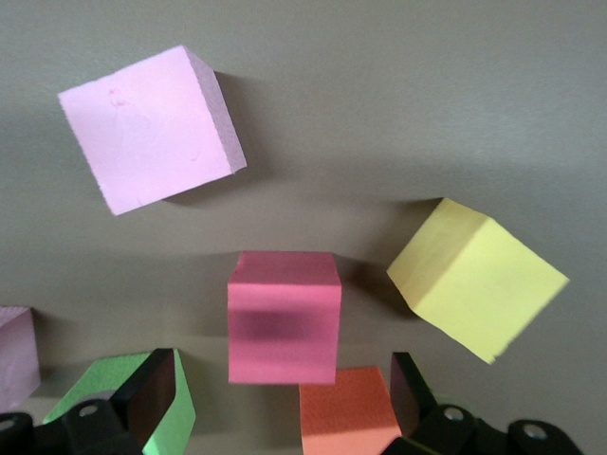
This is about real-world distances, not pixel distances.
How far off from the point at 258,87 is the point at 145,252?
13.0 centimetres

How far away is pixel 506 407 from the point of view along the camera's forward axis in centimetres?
28.8

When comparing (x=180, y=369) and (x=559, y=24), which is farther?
(x=180, y=369)

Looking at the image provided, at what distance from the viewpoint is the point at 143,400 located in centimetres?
12.3

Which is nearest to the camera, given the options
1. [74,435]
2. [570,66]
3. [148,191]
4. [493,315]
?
[74,435]

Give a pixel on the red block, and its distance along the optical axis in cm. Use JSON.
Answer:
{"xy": [283, 318], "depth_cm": 19.6}

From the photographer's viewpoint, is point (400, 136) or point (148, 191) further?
point (400, 136)

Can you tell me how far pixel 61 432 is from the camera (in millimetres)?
100

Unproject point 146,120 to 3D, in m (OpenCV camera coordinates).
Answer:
(-0.074, -0.051, 0.168)

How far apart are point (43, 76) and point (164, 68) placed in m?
0.11

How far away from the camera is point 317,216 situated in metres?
0.24

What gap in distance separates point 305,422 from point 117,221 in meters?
0.18

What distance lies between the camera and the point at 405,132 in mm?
233

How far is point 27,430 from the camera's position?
98 mm

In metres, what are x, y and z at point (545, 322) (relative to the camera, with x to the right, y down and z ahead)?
(0.178, 0.068, 0.271)

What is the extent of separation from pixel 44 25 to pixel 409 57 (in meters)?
0.21

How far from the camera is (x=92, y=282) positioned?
24.9cm

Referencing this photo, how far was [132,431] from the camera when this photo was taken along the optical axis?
0.12 m
